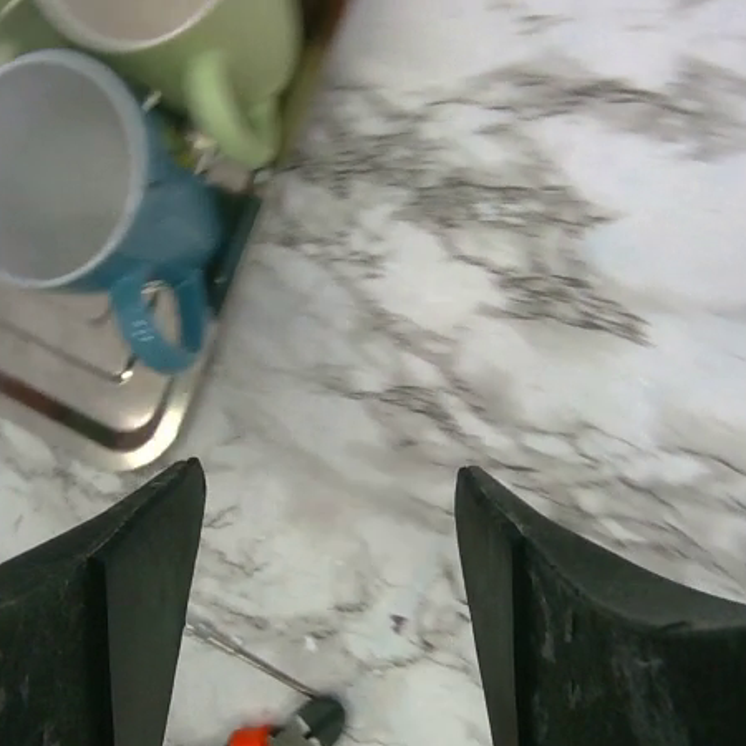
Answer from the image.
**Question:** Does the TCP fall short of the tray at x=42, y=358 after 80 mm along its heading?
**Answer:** yes

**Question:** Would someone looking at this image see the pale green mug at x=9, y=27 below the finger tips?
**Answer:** no

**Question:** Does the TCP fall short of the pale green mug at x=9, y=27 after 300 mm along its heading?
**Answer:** no

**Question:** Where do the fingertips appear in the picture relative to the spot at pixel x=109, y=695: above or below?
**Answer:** above

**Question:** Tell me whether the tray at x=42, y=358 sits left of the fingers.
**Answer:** yes

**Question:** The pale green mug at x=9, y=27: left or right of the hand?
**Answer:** left

